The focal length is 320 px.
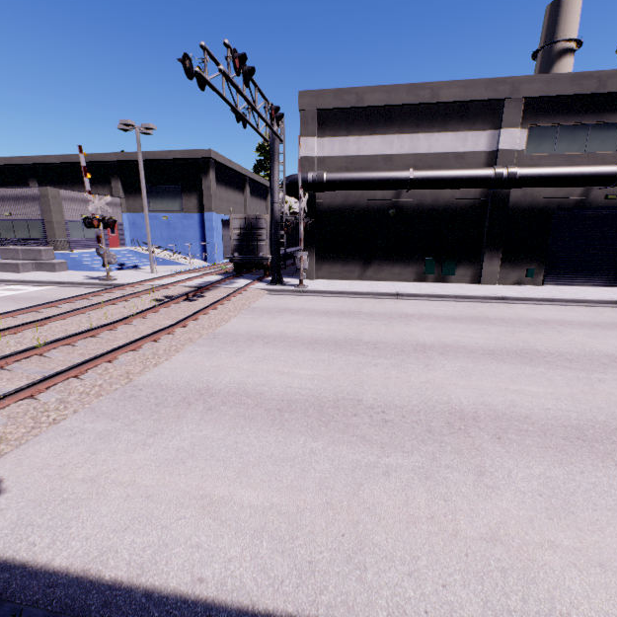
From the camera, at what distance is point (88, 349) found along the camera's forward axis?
8.55 m

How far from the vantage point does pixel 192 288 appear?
59.1 ft

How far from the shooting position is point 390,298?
52.6 feet

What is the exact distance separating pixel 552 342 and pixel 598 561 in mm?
8156

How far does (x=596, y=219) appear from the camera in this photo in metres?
17.8

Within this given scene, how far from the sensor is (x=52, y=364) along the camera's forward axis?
751cm

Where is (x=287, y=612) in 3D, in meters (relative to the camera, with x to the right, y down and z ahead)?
(-0.18, 2.66, 2.76)

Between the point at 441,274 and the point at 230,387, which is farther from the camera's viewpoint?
the point at 441,274

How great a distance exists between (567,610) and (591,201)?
2147 centimetres

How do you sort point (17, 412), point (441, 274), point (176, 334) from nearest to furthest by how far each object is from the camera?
1. point (17, 412)
2. point (176, 334)
3. point (441, 274)

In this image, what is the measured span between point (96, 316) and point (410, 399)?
454 inches

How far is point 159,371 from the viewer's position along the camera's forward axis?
751 centimetres

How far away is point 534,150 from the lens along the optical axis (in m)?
17.4

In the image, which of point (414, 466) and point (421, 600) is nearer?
point (421, 600)

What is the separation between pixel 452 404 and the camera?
20.2 ft

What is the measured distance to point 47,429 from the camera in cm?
526

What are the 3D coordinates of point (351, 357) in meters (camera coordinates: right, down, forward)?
(1.16, 1.32, 8.43)

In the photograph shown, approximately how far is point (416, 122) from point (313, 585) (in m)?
20.7

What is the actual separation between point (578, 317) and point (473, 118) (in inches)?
467

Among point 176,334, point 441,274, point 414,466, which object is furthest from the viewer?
point 441,274

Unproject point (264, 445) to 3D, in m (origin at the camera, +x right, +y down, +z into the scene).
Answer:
(-0.69, 2.14, 4.92)

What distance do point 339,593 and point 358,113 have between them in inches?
821

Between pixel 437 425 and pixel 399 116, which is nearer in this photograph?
pixel 437 425
